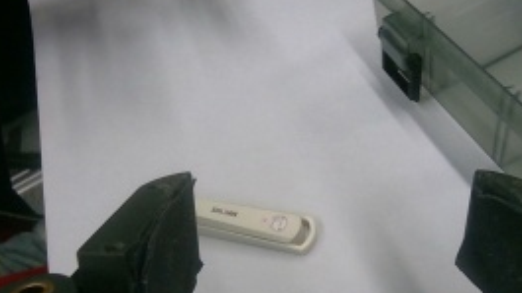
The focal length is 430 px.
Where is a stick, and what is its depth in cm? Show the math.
Location: (264, 227)
Edge pixels: (252, 242), (257, 209)
Size in the image = √((257 - 252)² + (242 - 209)²) = 33 px
Physical size ≈ 1.4 cm
Depth = focal length × physical size / size in the image = 430 × 1.4 / 33 = 18.2 cm
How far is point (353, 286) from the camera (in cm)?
16.0
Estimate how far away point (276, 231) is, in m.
0.170
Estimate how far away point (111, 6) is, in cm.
32.3
